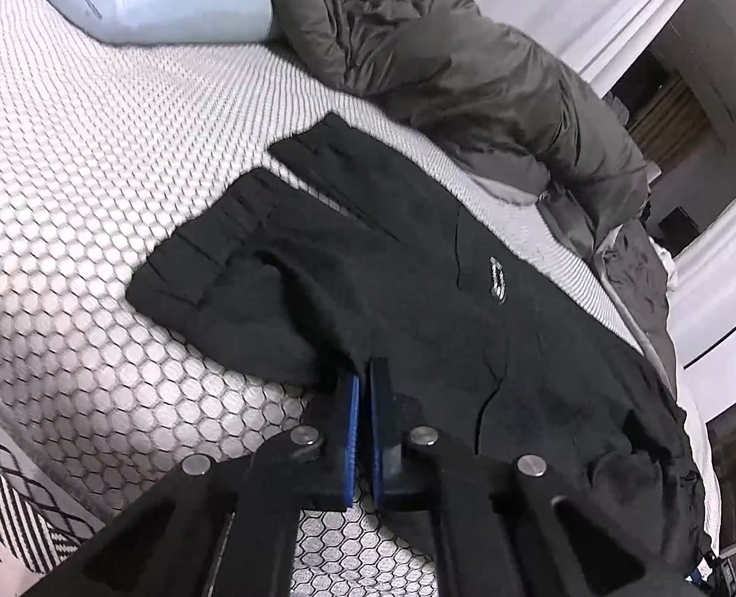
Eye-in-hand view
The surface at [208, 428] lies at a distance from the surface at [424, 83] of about 586 mm.
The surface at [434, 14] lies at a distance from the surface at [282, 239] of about 584 mm.
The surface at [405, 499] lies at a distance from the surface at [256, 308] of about 115 mm.
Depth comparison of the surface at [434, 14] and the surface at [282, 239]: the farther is the surface at [434, 14].
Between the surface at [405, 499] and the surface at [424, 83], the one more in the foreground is the surface at [405, 499].
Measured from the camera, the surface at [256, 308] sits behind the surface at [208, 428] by 30 mm.
